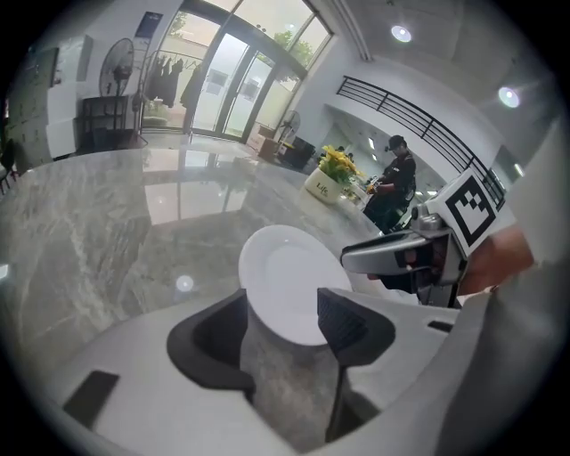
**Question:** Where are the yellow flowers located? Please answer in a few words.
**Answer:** In a light-coloured pot

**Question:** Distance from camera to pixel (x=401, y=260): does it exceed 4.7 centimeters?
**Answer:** Yes

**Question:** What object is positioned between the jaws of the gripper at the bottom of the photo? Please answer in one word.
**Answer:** Plate

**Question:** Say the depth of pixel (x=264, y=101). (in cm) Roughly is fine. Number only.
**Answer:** 282

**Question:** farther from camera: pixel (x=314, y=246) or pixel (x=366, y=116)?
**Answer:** pixel (x=366, y=116)

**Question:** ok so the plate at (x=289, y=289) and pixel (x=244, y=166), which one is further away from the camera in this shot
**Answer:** pixel (x=244, y=166)

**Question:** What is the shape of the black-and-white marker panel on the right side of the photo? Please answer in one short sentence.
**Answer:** The marker panel is square.

